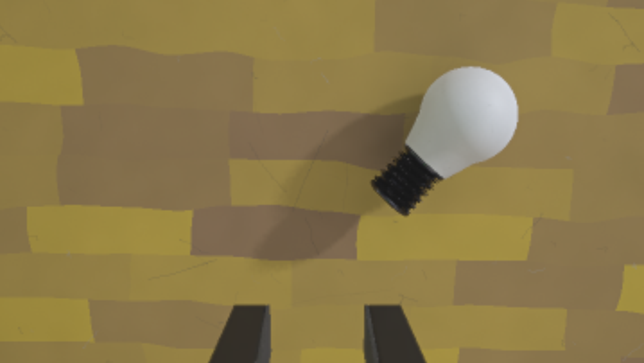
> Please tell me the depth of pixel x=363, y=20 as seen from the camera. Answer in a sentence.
In camera coordinates, pixel x=363, y=20 has a depth of 0.164 m.
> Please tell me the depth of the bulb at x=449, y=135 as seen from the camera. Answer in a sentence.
In camera coordinates, the bulb at x=449, y=135 has a depth of 0.149 m.
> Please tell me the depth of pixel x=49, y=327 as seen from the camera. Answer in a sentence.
In camera coordinates, pixel x=49, y=327 has a depth of 0.186 m.
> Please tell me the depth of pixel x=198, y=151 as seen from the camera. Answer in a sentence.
In camera coordinates, pixel x=198, y=151 has a depth of 0.173 m.
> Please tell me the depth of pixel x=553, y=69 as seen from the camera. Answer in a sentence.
In camera coordinates, pixel x=553, y=69 has a depth of 0.167 m.
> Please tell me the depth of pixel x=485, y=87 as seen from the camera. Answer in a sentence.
In camera coordinates, pixel x=485, y=87 has a depth of 0.147 m.
